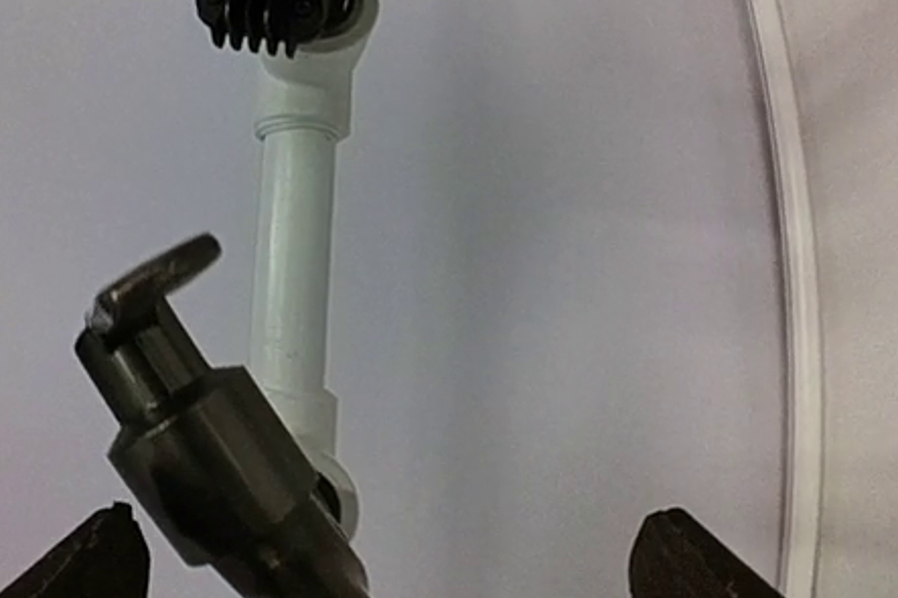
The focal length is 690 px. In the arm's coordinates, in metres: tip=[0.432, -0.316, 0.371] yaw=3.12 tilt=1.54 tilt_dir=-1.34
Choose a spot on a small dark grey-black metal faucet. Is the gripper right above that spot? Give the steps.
Small dark grey-black metal faucet: pixel (221, 467)
Spot straight below the gripper: right of the picture
Error right in the picture ≈ -0.001 m
Error up in the picture ≈ 0.014 m
Picture right, in the arm's axes = (cos(yaw), sin(yaw)) = (cos(3.12), sin(3.12)) = (-1.000, 0.022)
Picture up, in the arm's axes = (-sin(yaw), cos(yaw)) = (-0.022, -1.000)
Move = error right · picture right + error up · picture up = -0.001 · (-1.000, 0.022) + 0.014 · (-0.022, -1.000) = (0.001, -0.014) m
Target = tip + move = (0.432, -0.316) + (0.001, -0.014) = (0.433, -0.330) m
Length of the move = √(0.001² + (-0.014)²) = 0.014 m
Lined up (within 0.02 m)? 0.014 < 0.02, so yes
